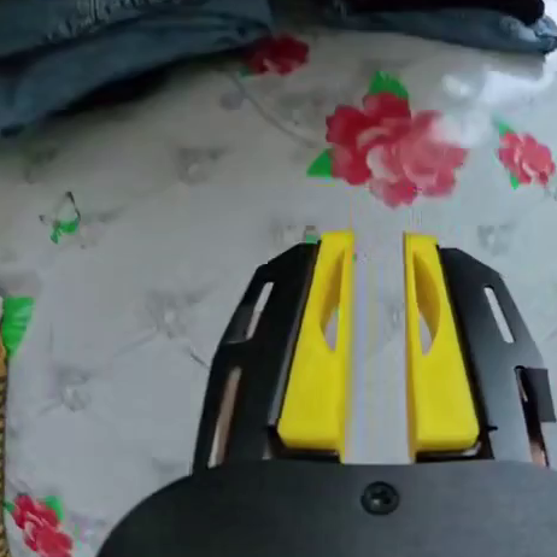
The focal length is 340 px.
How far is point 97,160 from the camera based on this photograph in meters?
0.352

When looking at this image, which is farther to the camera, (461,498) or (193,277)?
(193,277)

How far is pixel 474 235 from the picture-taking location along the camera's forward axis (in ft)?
0.988

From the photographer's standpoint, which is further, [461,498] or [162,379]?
[162,379]

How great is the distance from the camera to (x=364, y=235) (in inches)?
12.24

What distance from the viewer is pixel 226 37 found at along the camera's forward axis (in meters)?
0.308

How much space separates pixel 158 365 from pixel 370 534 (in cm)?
28.1

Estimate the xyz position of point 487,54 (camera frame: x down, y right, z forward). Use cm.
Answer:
(-33.3, 29.1, 36.1)

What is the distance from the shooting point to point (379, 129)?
338mm

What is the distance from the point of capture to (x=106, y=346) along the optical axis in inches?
12.00

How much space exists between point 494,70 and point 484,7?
4.19 inches

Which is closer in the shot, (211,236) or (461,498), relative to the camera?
(461,498)

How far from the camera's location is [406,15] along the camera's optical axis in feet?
1.149

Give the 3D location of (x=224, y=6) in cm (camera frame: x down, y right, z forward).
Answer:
(-26.7, -7.5, 28.1)

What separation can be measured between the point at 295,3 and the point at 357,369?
0.497 metres

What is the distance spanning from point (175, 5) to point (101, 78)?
0.098m

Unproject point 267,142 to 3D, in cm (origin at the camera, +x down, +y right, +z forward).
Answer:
(-14.0, -1.7, 34.2)

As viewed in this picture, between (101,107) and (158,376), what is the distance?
0.314m

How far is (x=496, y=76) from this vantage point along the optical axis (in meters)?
0.349

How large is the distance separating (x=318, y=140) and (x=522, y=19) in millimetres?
408

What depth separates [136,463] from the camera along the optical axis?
11.05 inches
